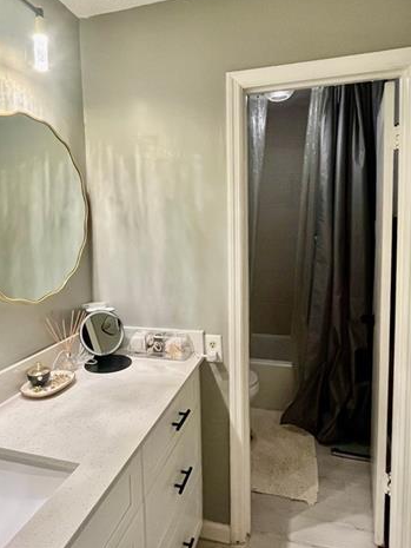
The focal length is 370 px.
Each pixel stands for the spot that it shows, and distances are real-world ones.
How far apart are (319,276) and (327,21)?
60.1 inches

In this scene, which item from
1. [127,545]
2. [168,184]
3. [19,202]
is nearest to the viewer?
[127,545]

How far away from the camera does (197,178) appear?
156 cm

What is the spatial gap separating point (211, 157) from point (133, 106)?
1.41 ft

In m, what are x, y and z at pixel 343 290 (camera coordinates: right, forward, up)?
(0.88, 2.47, -0.09)

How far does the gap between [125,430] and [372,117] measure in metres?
2.30

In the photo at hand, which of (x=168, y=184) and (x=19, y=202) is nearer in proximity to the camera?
(x=19, y=202)

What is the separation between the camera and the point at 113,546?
91 cm

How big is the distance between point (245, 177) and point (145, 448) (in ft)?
3.50

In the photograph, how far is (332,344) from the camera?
2.50m

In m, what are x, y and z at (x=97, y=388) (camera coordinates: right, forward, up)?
(-0.39, 1.34, -0.40)

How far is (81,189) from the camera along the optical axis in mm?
1619

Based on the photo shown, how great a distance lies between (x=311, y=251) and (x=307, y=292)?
0.92 ft

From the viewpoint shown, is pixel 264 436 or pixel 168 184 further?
pixel 264 436

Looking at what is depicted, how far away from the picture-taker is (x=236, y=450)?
171 cm

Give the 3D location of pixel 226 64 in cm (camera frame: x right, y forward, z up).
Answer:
(8, 147, 86)

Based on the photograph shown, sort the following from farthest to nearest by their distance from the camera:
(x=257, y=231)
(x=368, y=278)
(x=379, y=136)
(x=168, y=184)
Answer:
(x=257, y=231)
(x=368, y=278)
(x=379, y=136)
(x=168, y=184)

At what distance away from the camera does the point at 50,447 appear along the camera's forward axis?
983 mm

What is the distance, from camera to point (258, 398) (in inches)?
115

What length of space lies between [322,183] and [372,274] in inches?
26.2

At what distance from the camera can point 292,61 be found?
4.65 feet

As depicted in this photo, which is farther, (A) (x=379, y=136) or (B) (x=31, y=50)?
(A) (x=379, y=136)

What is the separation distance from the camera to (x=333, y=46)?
138cm
